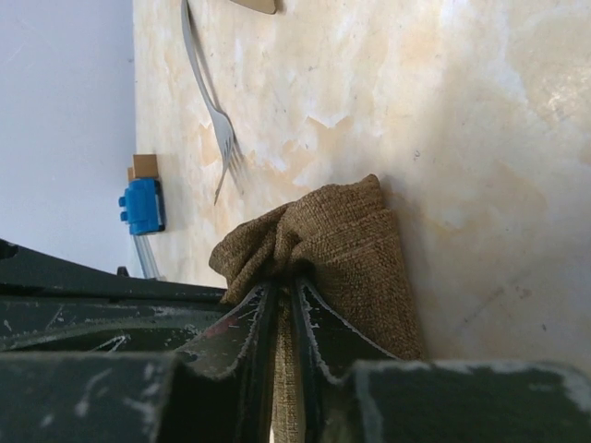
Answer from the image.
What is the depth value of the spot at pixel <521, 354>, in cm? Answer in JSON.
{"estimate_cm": 8.4}

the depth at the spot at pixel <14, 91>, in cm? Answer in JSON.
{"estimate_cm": 51.7}

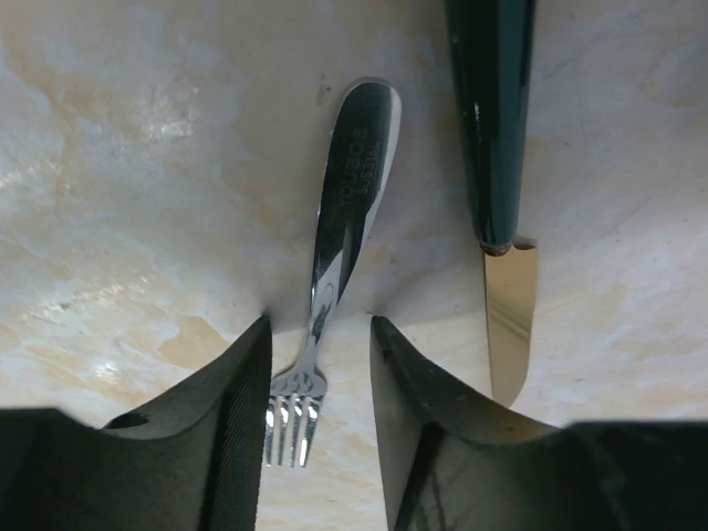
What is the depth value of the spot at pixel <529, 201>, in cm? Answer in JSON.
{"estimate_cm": 11.9}

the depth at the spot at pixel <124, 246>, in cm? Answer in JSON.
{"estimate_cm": 11.8}

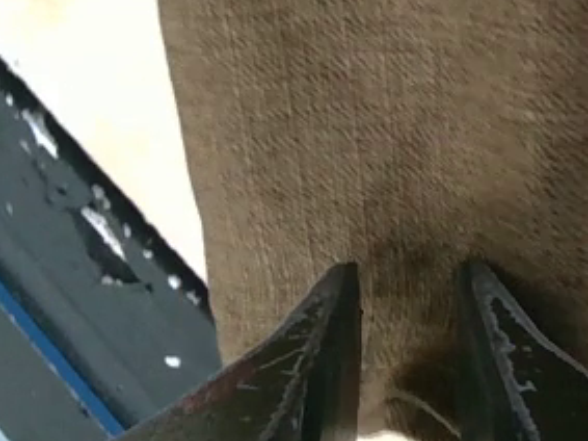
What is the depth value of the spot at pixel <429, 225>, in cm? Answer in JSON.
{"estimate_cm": 15.2}

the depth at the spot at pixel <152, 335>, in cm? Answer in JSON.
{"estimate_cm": 23.4}

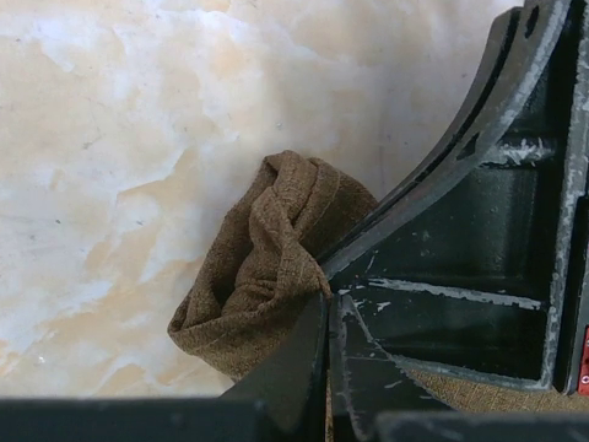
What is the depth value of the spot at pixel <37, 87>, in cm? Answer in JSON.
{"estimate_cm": 16.6}

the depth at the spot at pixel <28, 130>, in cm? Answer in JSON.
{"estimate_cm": 16.4}

